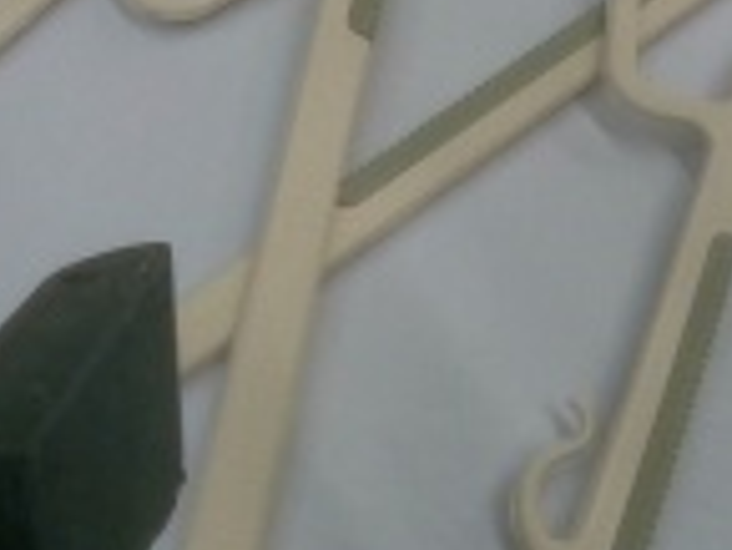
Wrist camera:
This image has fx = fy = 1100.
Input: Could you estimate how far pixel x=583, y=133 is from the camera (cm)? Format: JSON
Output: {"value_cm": 22.1}
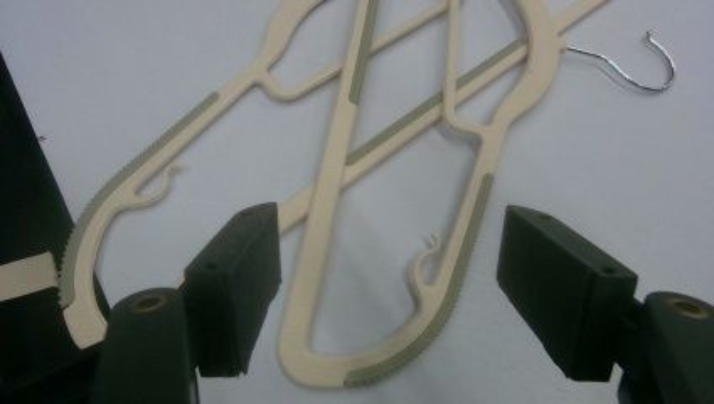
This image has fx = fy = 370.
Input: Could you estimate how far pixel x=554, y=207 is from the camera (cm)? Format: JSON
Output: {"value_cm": 19.5}
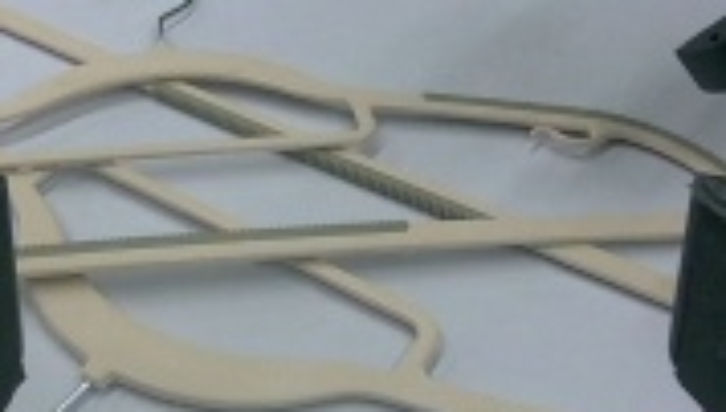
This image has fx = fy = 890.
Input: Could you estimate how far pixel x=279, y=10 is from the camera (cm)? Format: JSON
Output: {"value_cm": 41.7}
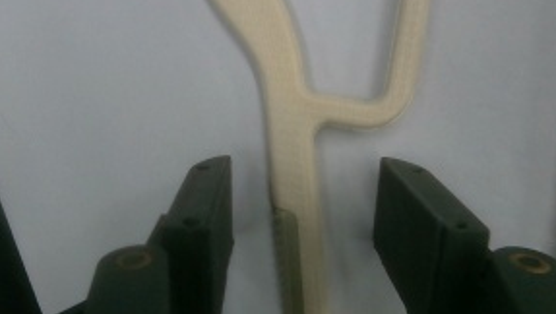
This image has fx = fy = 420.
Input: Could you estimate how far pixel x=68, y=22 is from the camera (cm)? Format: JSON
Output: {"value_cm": 11.4}
